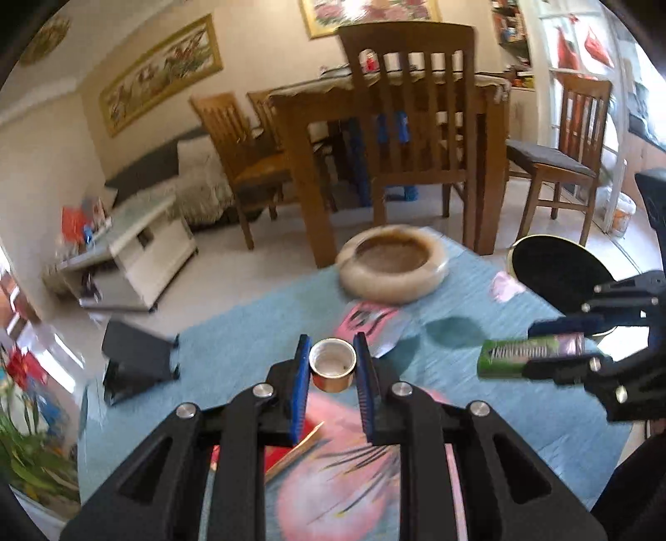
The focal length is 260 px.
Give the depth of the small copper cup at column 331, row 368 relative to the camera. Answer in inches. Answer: 4.4 in.
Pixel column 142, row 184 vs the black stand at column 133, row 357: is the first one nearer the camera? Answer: No.
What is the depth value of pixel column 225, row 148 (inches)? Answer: 43.0 in.
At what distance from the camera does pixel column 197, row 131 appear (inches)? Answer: 74.6 in.
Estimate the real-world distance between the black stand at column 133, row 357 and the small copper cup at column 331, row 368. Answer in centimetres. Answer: 24.6 cm.
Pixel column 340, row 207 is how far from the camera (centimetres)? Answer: 162.3 cm.
